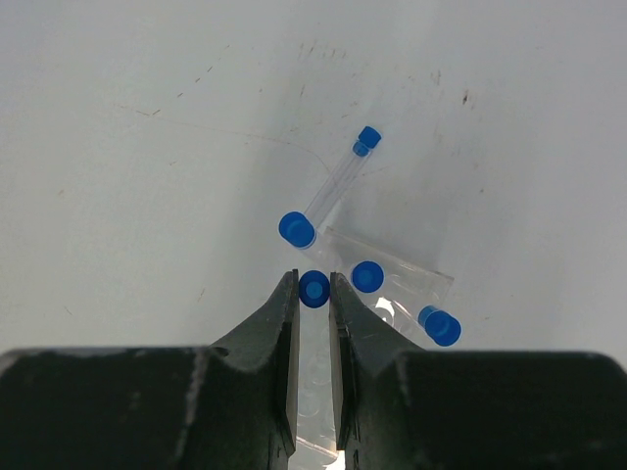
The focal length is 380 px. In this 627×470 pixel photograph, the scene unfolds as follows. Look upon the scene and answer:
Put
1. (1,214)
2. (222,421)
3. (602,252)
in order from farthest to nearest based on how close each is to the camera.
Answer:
1. (1,214)
2. (602,252)
3. (222,421)

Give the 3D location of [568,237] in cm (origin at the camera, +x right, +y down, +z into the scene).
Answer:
(15.7, 0.0, 23.7)

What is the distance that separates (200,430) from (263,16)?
28.1 centimetres

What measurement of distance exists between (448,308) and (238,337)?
18.2 centimetres

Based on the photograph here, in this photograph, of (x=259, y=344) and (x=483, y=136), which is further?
(x=483, y=136)

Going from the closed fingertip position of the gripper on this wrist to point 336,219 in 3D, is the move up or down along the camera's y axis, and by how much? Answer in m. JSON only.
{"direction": "up", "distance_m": 0.028}

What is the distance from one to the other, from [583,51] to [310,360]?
10.44 inches

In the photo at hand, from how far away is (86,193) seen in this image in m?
0.255

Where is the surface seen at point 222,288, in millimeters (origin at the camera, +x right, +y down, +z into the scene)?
(-61, 32, 245)

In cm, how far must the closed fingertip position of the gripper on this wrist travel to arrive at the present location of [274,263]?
9.9

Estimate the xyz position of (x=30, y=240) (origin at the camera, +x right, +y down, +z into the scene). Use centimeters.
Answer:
(-19.3, 0.2, 25.4)

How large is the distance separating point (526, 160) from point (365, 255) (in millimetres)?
119

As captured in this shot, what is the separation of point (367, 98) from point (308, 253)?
10.8 centimetres

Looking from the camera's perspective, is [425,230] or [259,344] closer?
[259,344]

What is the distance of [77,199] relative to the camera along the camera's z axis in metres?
0.255

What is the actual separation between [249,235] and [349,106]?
0.349 ft

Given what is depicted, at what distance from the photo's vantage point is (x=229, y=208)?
24.9 centimetres

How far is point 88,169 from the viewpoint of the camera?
0.839ft

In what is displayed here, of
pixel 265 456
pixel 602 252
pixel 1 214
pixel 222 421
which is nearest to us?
pixel 222 421

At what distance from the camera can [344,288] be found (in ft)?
0.400

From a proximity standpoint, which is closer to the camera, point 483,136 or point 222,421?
point 222,421

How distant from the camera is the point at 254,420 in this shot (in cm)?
5.6

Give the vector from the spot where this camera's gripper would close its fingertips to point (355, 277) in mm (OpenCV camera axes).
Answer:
(16, -1, 5)

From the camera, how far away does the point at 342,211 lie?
24.5 cm

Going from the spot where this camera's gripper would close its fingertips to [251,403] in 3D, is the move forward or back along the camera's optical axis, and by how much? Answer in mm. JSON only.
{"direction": "back", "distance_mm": 99}

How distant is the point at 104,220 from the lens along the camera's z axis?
25.3 cm

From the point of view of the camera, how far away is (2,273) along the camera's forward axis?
254 mm
